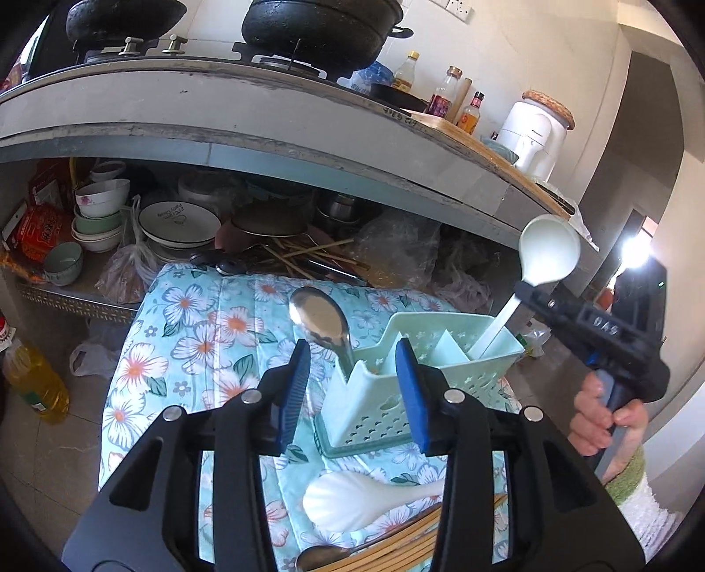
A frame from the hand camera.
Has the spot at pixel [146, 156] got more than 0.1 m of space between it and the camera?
yes
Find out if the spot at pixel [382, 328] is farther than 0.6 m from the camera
no
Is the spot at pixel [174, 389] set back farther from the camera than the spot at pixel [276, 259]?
no
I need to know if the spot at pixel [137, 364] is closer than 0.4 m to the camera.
yes
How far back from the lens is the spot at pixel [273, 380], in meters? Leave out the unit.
0.09
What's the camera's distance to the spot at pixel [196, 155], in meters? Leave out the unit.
0.24
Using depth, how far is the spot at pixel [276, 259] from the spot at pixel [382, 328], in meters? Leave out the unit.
0.28
